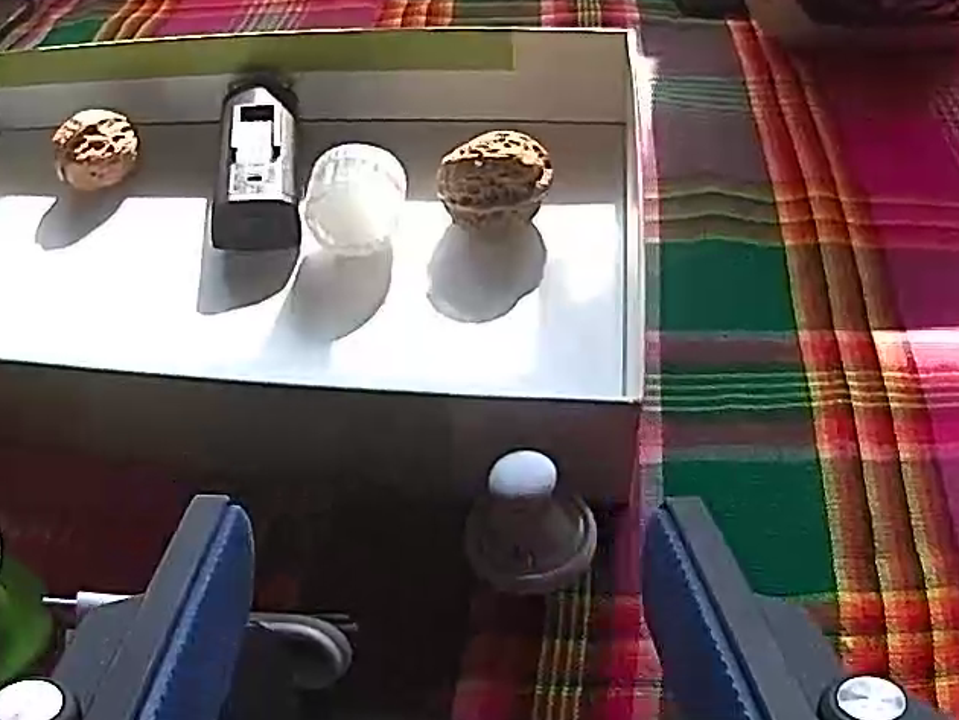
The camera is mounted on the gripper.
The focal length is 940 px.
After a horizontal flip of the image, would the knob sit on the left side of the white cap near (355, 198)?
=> yes
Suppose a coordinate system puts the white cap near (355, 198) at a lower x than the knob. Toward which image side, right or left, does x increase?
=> right
